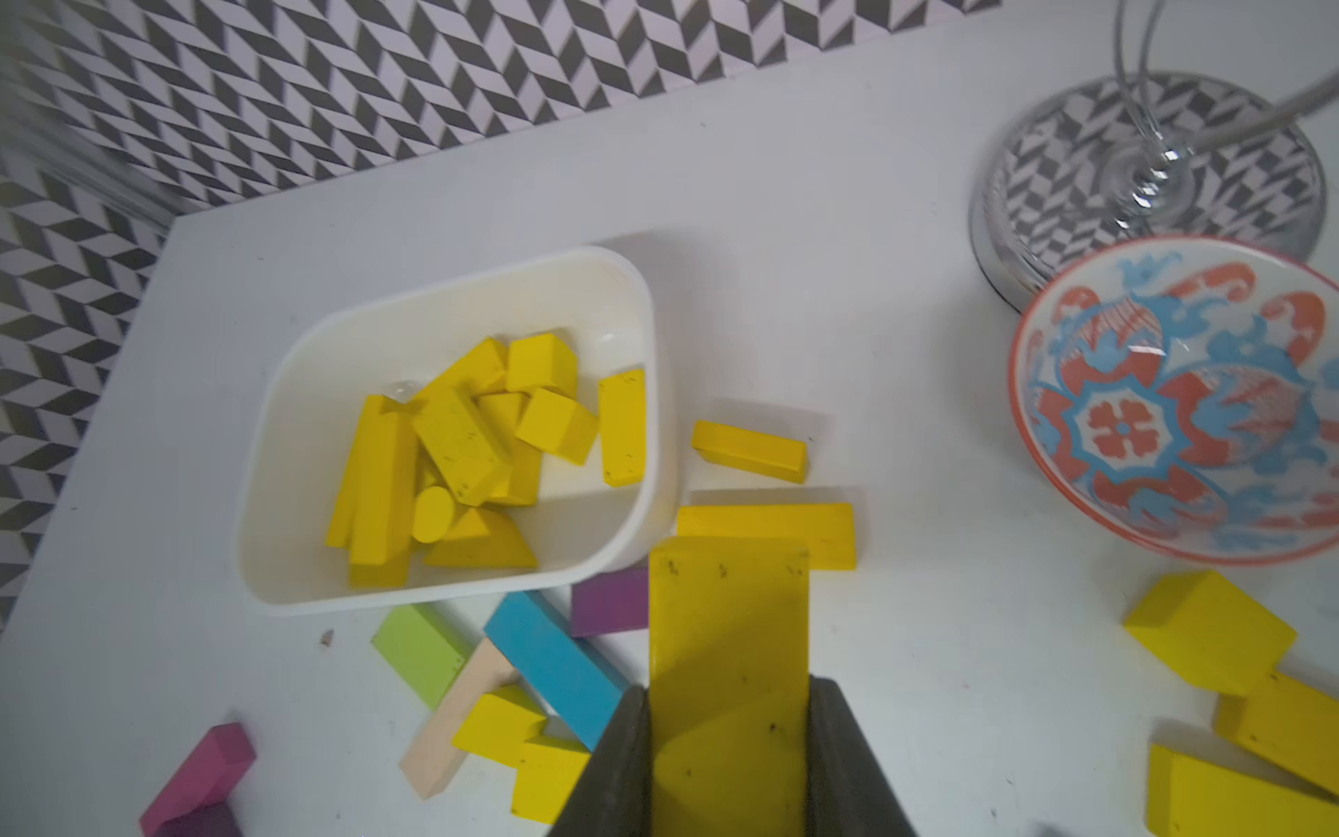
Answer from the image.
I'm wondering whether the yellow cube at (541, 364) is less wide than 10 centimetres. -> yes
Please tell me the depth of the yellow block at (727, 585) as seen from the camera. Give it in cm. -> 8.5
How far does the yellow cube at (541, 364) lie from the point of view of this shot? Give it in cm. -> 27.8
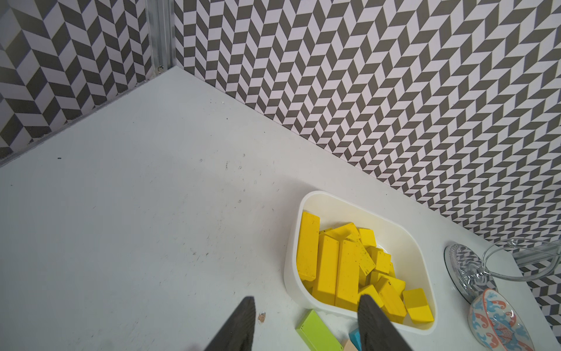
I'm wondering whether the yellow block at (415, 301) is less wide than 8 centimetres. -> yes
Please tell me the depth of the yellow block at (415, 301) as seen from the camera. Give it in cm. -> 30.0
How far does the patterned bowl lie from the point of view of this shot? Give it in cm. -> 35.7
